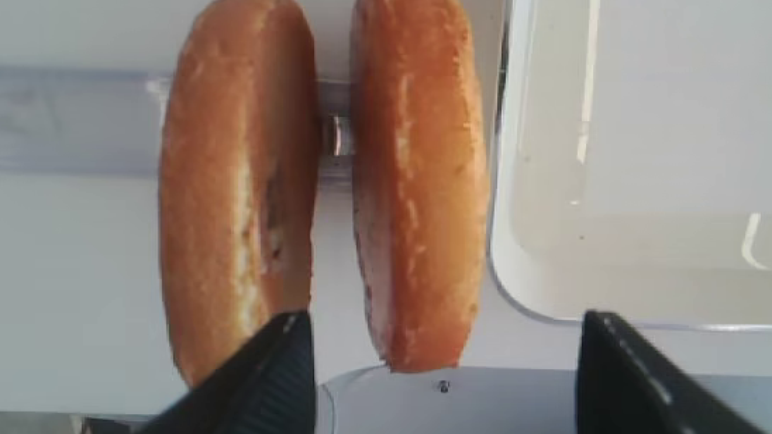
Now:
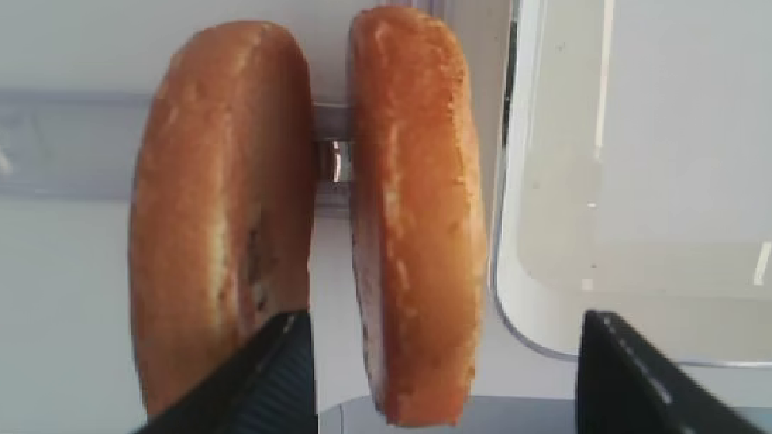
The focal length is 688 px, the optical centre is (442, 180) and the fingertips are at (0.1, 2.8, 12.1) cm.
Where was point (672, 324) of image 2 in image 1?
[659, 292]
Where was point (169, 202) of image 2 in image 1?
[197, 146]
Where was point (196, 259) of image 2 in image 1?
[222, 200]
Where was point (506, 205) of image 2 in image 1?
[500, 181]
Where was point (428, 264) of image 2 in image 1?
[436, 204]
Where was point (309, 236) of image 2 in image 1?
[312, 207]
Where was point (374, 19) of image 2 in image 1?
out of view
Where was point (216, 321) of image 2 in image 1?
[240, 258]
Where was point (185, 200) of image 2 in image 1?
[212, 145]
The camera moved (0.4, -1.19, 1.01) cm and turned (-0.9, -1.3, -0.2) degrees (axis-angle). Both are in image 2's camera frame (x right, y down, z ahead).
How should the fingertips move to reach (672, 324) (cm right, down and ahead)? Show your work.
Same point in image 1: (659, 292)
Lens distortion: small
Corrected for the turn = (659, 292) rotated by (0.9, 1.3, 0.2) degrees = (675, 283)
Parallax in y = 283 − 324 = -41 px
Pixels from centre = 283 − 180 = 103 px
Depth = (focal length × move down − pixels from centre × move ahead) / parallax = (688 × (-1.19) − 103 × 1.01) / (-41) = (-818.72 − 104.03) / (-41) = -922.75 / (-41) = 22.5 cm
Right of the camera = (x − centre x) × depth / focal length = (672 − 442) × 22.5 / 688 = 7.5 cm
Down from the camera = (y − centre y) × depth / focal length = (324 − 180) × 22.5 / 688 = 4.7 cm
From the fingertips = (right, down, depth) − fingertips = (7.5, 4.7, 22.5) − (0.1, 2.8, 12.1) = (7.4, 1.9, 10.4) cm
Between the fingers? no
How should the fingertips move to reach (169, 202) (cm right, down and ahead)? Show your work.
Same point in image 1: (197, 146)
Lens distortion: small
Corrected for the turn = (197, 146) rotated by (0.9, 1.3, 0.2) degrees = (214, 135)
Parallax in y = 135 − 202 = -67 px
Pixels from centre = 135 − 180 = -45 px
Depth = (focal length × move down − pixels from centre × move ahead) / parallax = (688 × (-1.19) − (-45) × 1.01) / (-67) = (-818.72 − (-45.45)) / (-67) = -773.27 / (-67) = 11.5 cm
Right of the camera = (x − centre x) × depth / focal length = (169 − 442) × 11.5 / 688 = -4.6 cm
Down from the camera = (y − centre y) × depth / focal length = (202 − 180) × 11.5 / 688 = 0.4 cm
From the fingertips = (right, down, depth) − fingertips = (-4.6, 0.4, 11.5) − (0.1, 2.8, 12.1) = (-4.7, -2.4, -0.6) cm
Between the fingers? no
